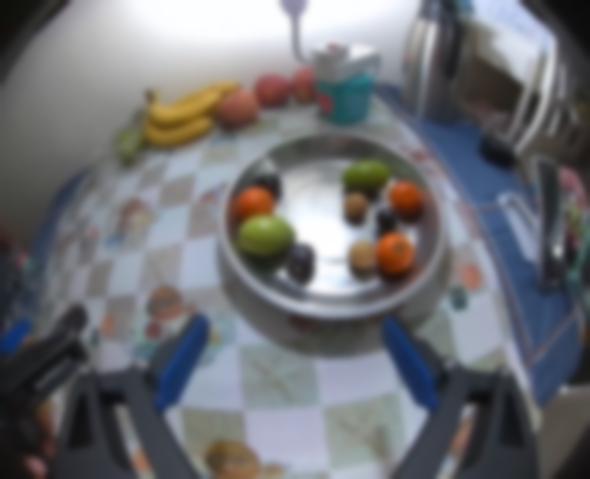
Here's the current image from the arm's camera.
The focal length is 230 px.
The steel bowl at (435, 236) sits 19 cm from the camera.
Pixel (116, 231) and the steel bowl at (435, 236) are 43 cm apart.
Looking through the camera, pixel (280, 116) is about 36 cm away.
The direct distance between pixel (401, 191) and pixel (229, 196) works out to 18 cm.
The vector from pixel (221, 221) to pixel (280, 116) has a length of 27 cm.
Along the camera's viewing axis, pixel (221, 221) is 21 cm out.
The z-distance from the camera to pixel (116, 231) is 28 cm.
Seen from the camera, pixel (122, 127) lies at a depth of 40 cm.
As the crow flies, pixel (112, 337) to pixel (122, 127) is 53 cm.
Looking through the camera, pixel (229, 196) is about 23 cm away.
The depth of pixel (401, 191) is 21 cm.
